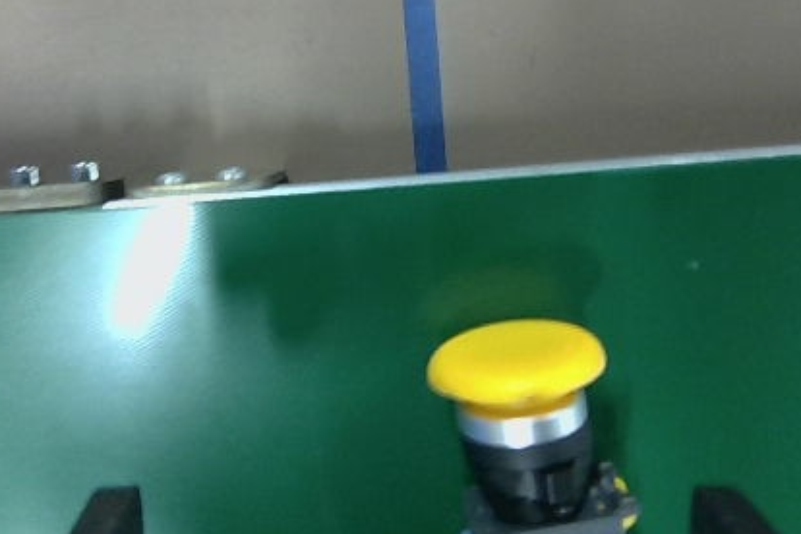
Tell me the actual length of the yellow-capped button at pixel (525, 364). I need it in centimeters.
~4 centimeters
